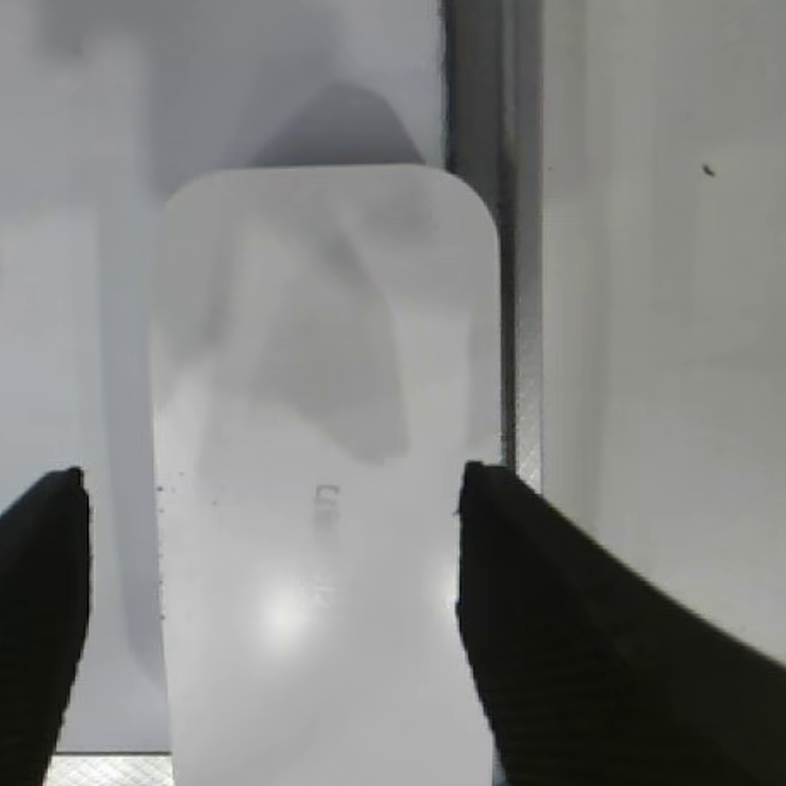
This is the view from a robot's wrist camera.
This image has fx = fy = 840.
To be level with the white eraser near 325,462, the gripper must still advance 2.4 centimeters.
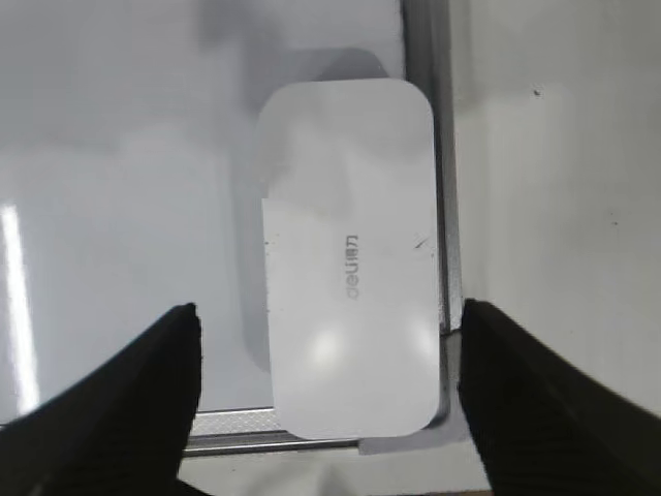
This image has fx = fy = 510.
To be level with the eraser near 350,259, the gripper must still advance 5.6 centimeters.
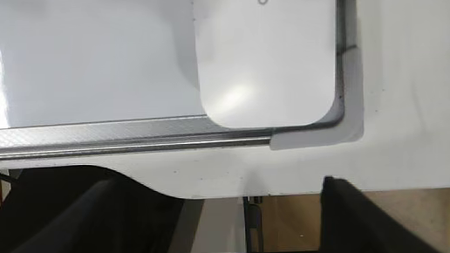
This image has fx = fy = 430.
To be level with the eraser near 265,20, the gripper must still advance 8.2 centimeters.
